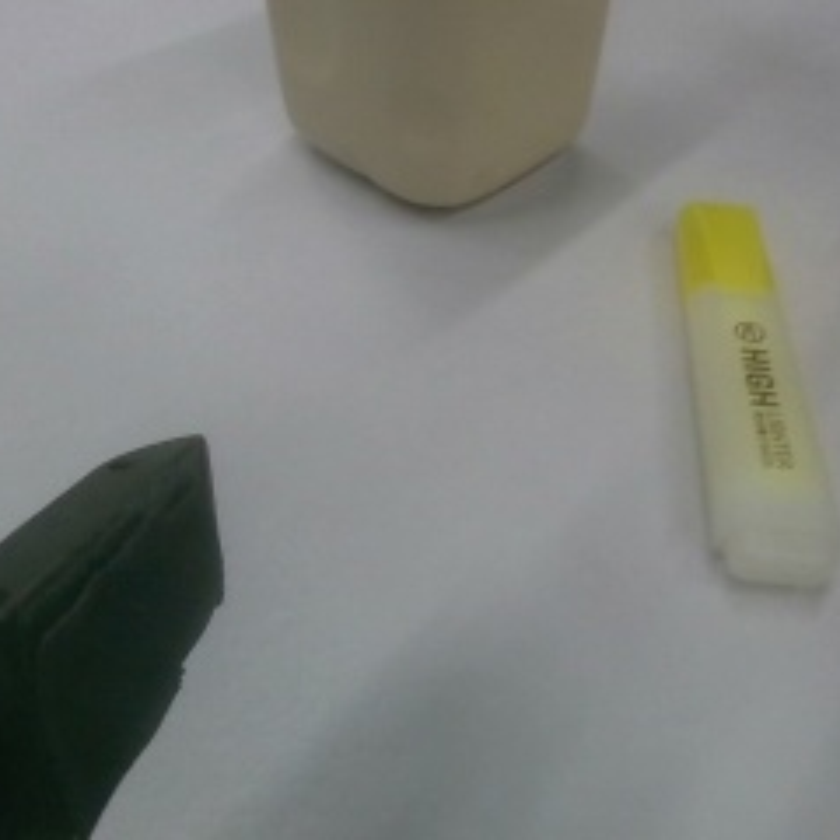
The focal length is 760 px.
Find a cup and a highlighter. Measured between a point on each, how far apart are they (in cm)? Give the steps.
Cup: at (439, 89), depth ≈ 19.4 cm
Highlighter: at (757, 400), depth ≈ 17.0 cm
Offset in the image plane ≈ 10.8 cm
Depth offset = 19.4 − 17.0 = 2.4 cm
Distance = √(offset in the image plane² + depth offset²) = √(10.8² + 2.4²) = 11.1 cm
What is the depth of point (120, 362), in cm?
18.8
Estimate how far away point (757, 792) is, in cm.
13.2
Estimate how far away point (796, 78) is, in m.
0.305
